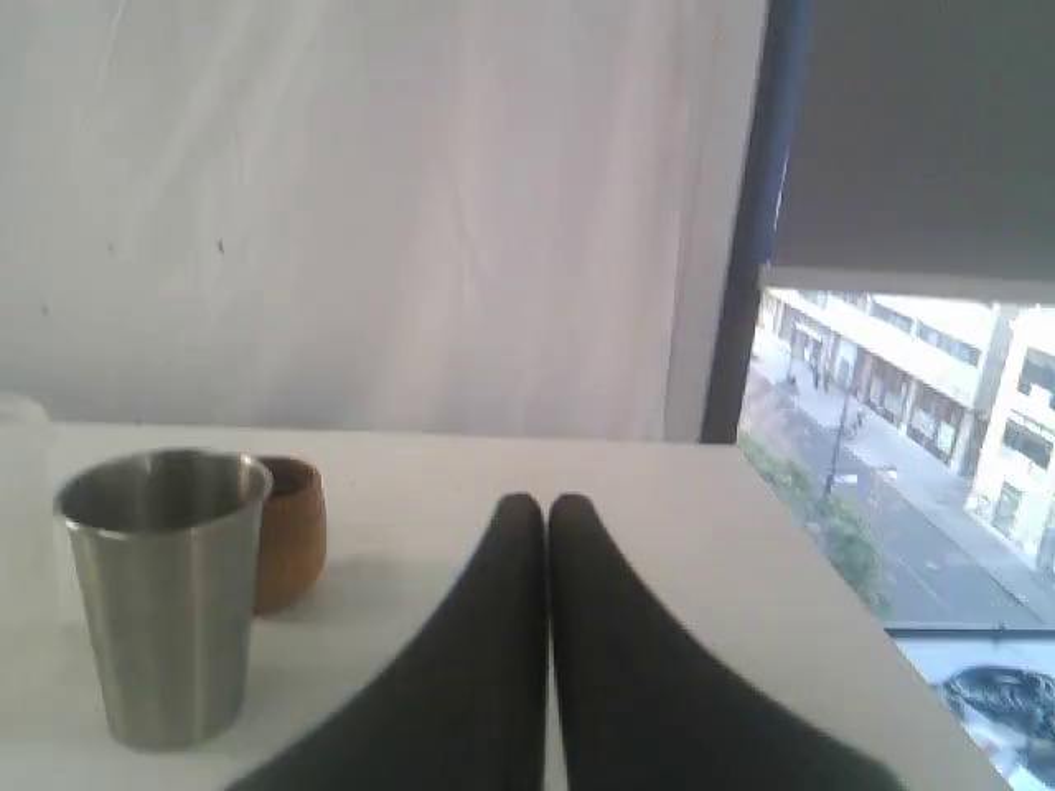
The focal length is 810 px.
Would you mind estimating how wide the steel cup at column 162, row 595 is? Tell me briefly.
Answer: About 85 mm across.
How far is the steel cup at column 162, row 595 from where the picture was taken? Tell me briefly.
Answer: The steel cup at column 162, row 595 sits about 367 mm away.
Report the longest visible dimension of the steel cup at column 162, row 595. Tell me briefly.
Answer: Approximately 142 mm.
